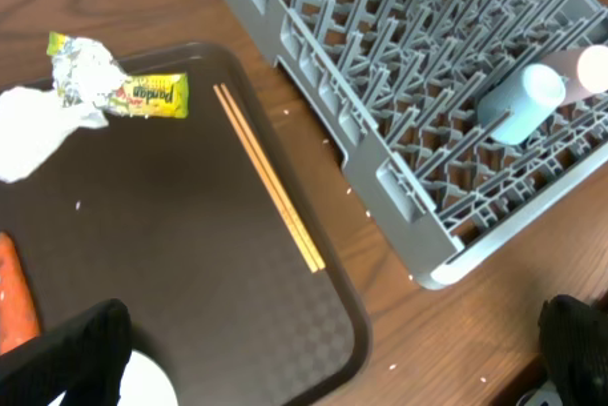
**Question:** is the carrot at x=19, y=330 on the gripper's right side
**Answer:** no

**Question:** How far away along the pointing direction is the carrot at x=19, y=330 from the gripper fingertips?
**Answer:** 17.7 cm

